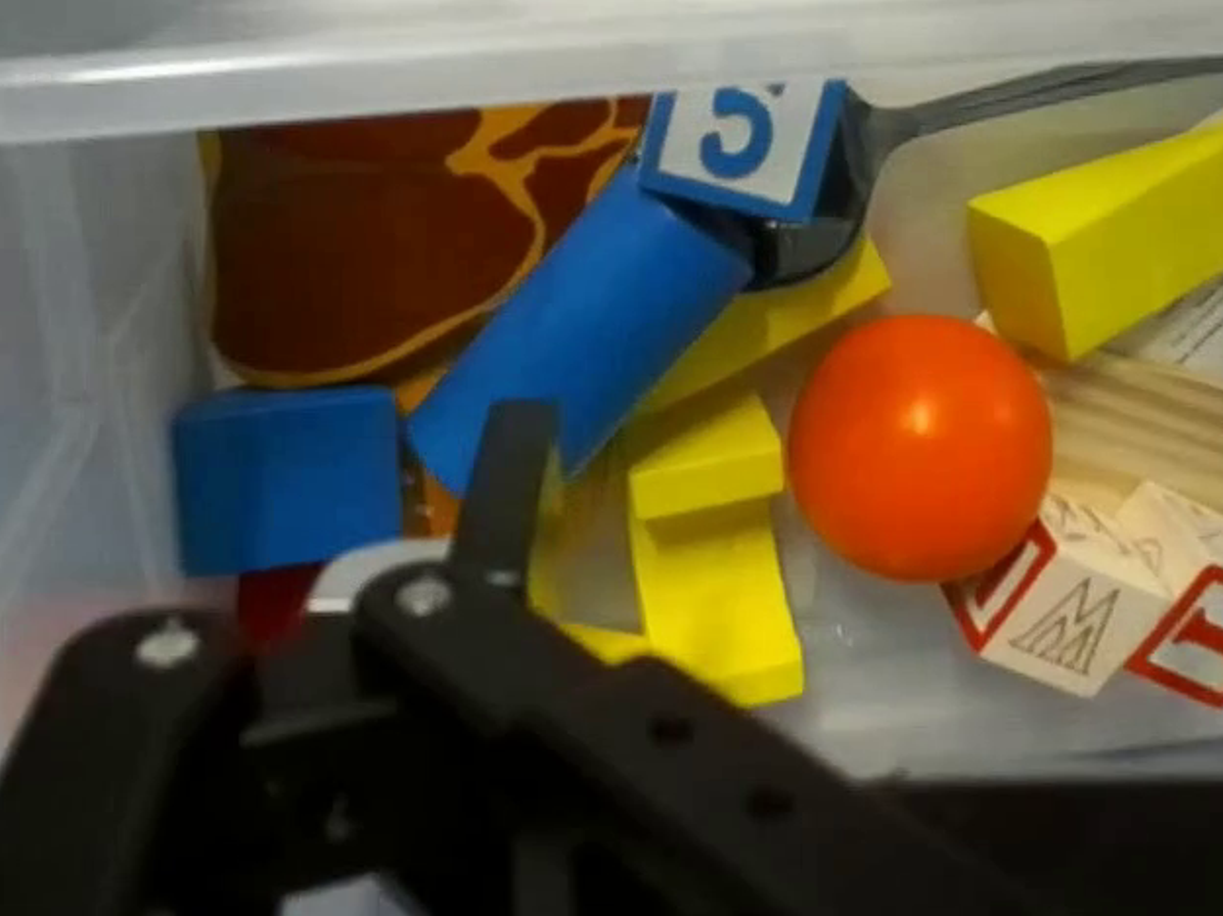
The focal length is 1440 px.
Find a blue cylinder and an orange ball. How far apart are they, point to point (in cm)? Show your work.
Blue cylinder: pixel (638, 276), depth ~ 23.2 cm
Orange ball: pixel (924, 413), depth ~ 26.1 cm
Gap across the image ~ 5.7 cm
Depth gap = 26.1 - 23.2 = 2.9 cm
Straight-line distance = sqrt(gap across the image**2 + depth gap**2) = sqrt(5.7**2 + 2.9**2) = 6.4 cm
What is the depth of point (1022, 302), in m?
0.281
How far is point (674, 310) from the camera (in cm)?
23.5
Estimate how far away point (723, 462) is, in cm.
26.5
